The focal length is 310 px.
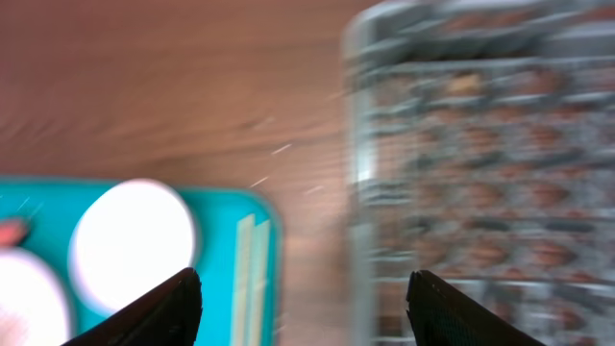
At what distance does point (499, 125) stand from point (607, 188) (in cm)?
10.6

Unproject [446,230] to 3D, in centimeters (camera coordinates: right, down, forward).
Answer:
(13.6, 5.6, 29.8)

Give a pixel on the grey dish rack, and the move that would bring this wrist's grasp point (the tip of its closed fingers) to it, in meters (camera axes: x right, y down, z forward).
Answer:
(480,144), offset (0.172, -0.061, 0.208)

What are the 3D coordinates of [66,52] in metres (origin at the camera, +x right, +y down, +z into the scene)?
(-0.305, -0.153, 0.395)

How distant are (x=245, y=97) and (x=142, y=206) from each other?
156mm

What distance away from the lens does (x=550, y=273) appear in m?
0.277

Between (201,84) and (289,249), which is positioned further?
(201,84)

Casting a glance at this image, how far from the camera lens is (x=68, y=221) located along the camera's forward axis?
0.359m

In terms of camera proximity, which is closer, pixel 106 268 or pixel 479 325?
pixel 479 325

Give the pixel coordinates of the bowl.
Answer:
(130,239)

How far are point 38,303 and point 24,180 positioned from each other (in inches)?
5.81

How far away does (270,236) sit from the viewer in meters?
0.325

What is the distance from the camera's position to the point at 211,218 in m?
0.336

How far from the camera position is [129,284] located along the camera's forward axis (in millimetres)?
291

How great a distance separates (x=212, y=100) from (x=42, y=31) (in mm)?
264

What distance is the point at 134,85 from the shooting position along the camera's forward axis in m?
0.374

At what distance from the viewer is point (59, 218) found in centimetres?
36.1

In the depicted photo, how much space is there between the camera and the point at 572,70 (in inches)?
11.60

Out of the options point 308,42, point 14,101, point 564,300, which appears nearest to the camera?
point 564,300
